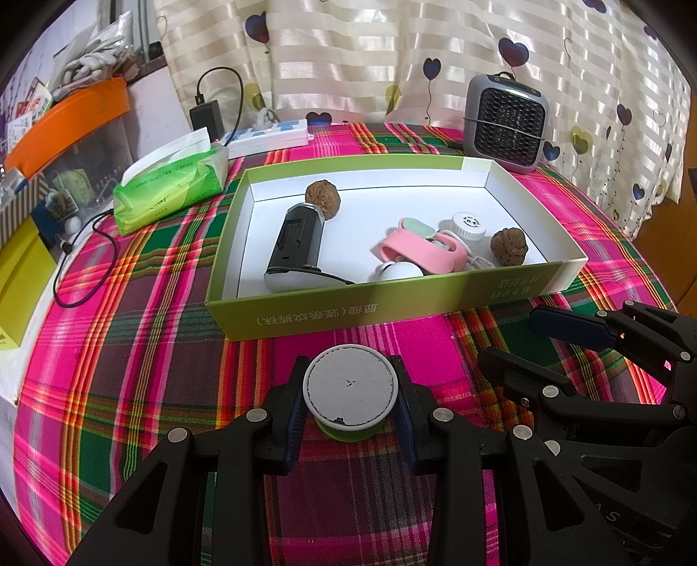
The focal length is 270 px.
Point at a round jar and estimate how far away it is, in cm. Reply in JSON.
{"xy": [351, 390], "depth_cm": 9.1}
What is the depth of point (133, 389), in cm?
11.6
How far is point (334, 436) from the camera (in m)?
0.099
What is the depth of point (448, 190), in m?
0.239
